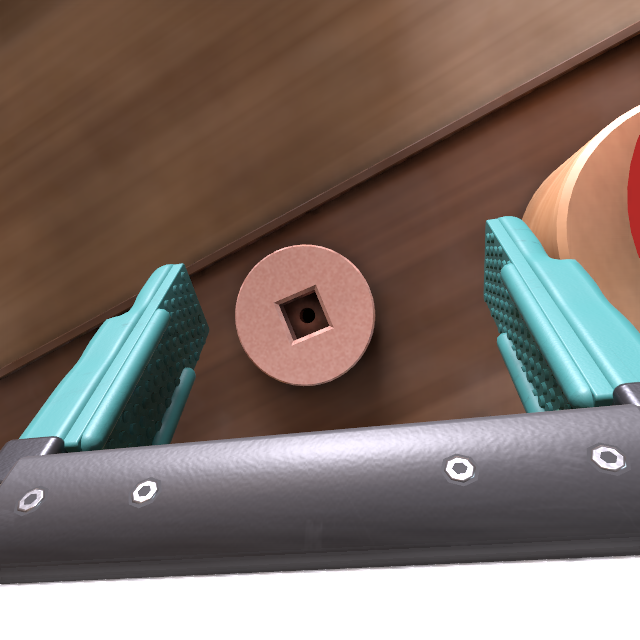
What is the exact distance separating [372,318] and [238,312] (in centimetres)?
7.5

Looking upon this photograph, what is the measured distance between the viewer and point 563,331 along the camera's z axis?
92 millimetres

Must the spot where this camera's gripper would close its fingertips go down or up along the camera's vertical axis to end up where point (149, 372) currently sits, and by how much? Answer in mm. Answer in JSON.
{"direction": "down", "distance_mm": 27}

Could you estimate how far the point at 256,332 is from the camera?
0.845ft

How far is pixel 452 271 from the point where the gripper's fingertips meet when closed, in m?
0.137

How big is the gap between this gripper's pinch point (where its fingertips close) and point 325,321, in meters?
0.115

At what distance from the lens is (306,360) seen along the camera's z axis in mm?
254

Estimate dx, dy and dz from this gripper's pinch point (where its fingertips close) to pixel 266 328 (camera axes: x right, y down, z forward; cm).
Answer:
(-3.5, 1.8, 10.4)

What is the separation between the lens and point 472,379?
26.8cm

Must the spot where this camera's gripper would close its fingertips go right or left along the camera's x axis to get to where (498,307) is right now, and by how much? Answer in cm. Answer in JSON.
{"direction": "right", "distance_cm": 4.7}

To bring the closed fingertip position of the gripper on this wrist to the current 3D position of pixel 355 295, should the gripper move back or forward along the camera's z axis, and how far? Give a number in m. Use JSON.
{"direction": "forward", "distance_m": 0.098}

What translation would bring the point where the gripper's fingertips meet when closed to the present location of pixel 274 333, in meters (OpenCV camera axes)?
(-0.030, 0.021, 0.103)

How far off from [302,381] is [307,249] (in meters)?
0.072

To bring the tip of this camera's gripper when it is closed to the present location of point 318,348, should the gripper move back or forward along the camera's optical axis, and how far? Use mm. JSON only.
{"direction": "forward", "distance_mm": 100}

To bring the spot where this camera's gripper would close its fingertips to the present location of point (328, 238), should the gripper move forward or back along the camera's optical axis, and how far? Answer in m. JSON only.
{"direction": "forward", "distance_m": 0.126}

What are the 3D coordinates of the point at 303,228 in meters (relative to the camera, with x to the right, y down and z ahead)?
(-0.010, -0.055, 0.280)

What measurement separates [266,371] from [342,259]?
75 mm

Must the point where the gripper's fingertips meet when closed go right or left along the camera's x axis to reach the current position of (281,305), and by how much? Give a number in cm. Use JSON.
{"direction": "left", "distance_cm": 2.7}

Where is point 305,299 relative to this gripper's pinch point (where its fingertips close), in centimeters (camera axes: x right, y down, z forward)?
(-1.3, 0.1, 11.5)

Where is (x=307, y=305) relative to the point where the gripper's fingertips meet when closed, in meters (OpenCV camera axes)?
(-0.012, 0.005, 0.115)
